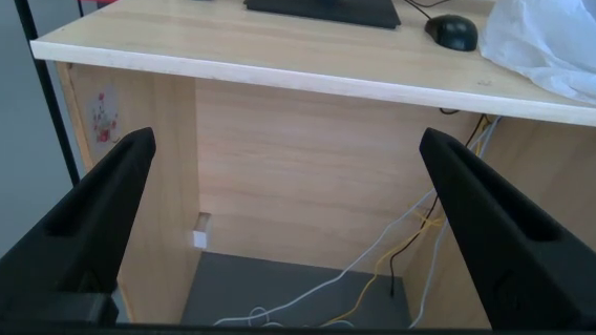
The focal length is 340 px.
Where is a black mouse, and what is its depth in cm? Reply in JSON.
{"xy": [450, 28], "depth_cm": 43.9}
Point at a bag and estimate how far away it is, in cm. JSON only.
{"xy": [541, 34], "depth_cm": 35.4}
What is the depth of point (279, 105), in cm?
86.5
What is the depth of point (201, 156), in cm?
99.2
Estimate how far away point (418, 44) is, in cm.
43.6
